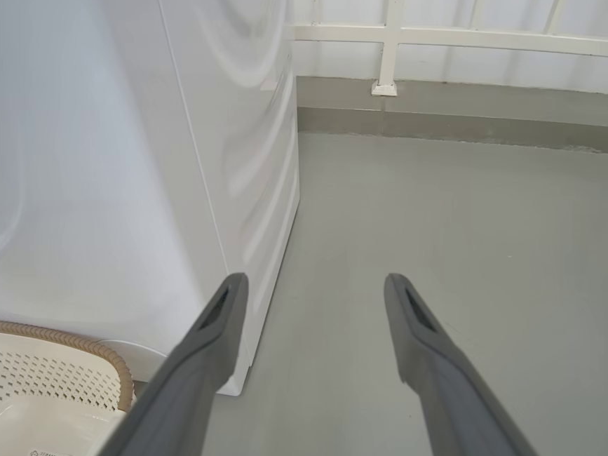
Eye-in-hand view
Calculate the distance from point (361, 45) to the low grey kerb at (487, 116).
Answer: around 43.7 centimetres
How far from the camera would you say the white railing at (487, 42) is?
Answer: around 96.4 centimetres
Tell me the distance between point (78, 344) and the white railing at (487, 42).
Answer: around 114.7 centimetres
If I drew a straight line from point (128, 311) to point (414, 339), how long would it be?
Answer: around 31.0 centimetres
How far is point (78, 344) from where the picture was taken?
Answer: around 35.2 centimetres
